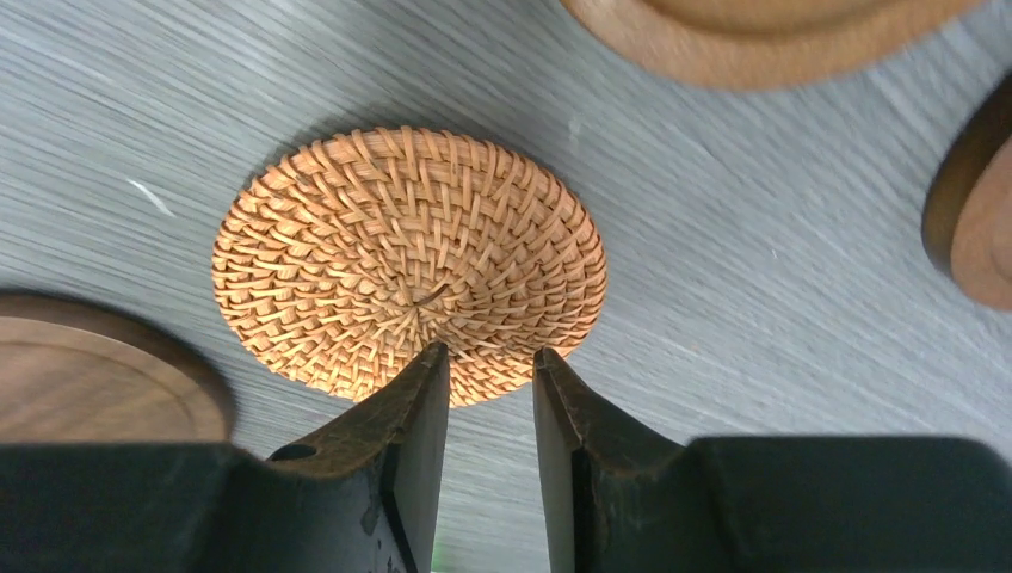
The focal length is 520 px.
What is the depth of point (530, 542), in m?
0.27
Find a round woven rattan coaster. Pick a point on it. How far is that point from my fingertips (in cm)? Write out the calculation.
Where the fingertips would meet: pixel (489, 355), depth ≈ 14.9 cm
Round woven rattan coaster: pixel (406, 241), depth ≈ 11.9 cm
Forward = object depth − fingertip depth = 11.9 − 14.9 = -3.0 cm
Right of the fingertips ≈ -1.9 cm
Down from the fingertips ≈ -3.0 cm
Distance = √(forward² + right² + down²) = √((-3.0)² + (-1.9)² + (-3.0)²) = 4.6 cm
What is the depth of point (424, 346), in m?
0.14
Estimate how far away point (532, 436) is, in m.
0.20
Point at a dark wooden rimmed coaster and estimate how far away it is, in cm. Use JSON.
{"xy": [103, 382], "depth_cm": 14.9}
